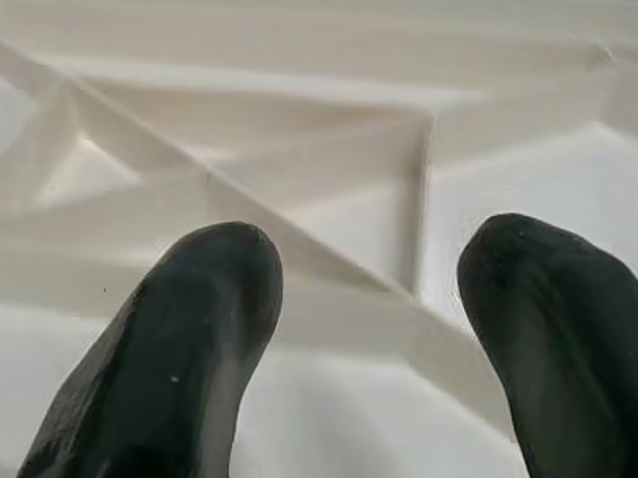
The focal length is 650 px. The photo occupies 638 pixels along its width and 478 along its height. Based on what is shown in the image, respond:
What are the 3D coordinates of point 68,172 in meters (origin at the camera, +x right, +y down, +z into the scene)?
(-0.093, -0.025, 0.235)

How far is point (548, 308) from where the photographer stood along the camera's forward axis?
0.074 m

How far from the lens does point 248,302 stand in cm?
8.6

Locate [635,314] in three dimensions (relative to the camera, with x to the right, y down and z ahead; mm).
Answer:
(33, 8, 66)

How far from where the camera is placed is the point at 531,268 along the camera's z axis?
80mm

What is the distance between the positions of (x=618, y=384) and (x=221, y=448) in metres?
0.041

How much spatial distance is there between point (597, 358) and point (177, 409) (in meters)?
0.041

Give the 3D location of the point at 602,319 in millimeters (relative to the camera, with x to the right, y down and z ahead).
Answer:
(29, 8, 67)

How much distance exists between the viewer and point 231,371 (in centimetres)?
7.4

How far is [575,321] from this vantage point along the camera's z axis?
6.9 centimetres

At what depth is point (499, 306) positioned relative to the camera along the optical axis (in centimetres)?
8.8

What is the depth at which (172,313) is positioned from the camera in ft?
0.226

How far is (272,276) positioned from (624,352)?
0.050 meters

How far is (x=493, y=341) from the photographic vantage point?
0.295 ft

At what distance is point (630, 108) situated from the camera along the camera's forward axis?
0.228 meters
